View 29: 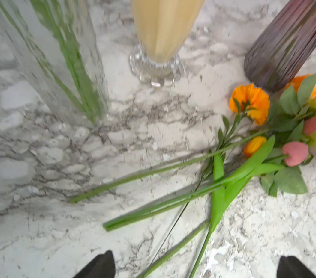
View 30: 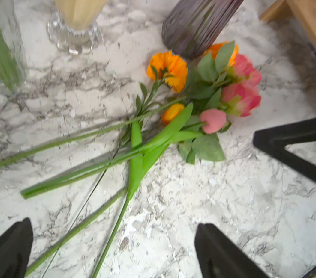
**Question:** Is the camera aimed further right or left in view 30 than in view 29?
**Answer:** right

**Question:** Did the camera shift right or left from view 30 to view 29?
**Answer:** left

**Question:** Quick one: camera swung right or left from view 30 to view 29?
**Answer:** left

